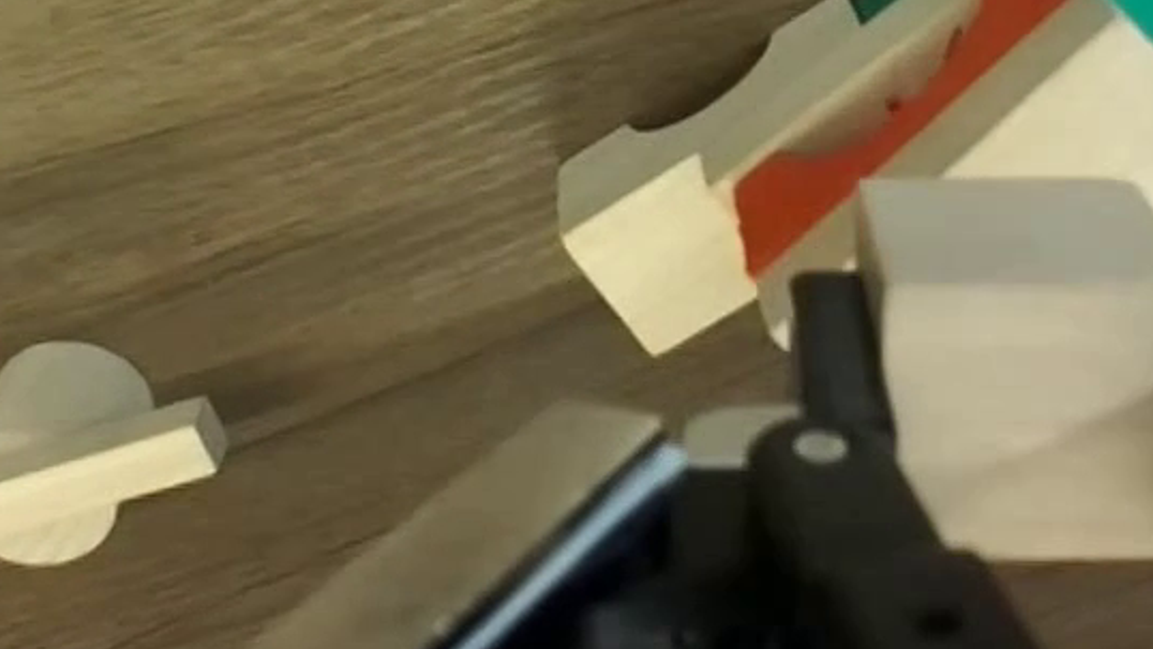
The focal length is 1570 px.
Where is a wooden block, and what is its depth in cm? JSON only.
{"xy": [1038, 285], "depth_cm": 14.6}
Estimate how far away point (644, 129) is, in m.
0.287
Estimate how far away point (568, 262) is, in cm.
30.0
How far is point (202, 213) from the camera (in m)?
0.287
